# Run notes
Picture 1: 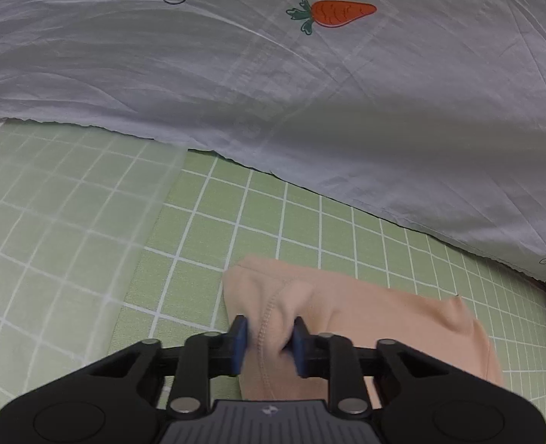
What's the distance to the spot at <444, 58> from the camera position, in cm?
19.4 centimeters

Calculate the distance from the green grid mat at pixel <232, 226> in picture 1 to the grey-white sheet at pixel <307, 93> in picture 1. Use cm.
14.2 centimeters

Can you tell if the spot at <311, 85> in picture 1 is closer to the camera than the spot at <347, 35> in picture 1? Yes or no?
No

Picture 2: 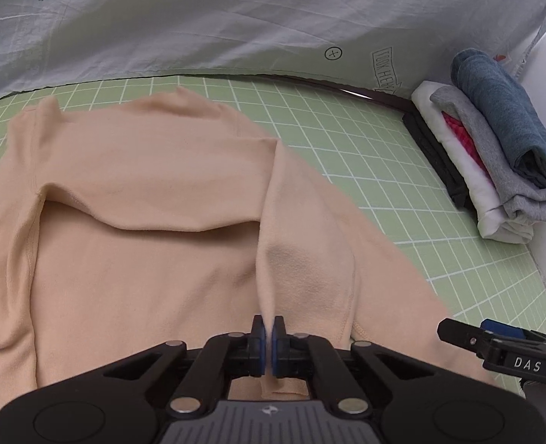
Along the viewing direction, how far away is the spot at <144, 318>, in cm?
15.8 centimeters

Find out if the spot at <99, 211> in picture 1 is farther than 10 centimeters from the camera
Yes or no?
Yes

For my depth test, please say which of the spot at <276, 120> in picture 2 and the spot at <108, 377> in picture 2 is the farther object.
The spot at <276, 120> in picture 2

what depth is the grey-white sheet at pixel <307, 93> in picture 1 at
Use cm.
24.7 centimeters

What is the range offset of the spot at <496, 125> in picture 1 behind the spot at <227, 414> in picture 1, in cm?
16.0 centimeters

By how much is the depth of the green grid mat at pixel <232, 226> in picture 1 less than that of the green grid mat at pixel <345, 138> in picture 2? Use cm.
14.5 centimeters

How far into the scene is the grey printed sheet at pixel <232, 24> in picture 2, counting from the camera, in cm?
33.8 centimeters

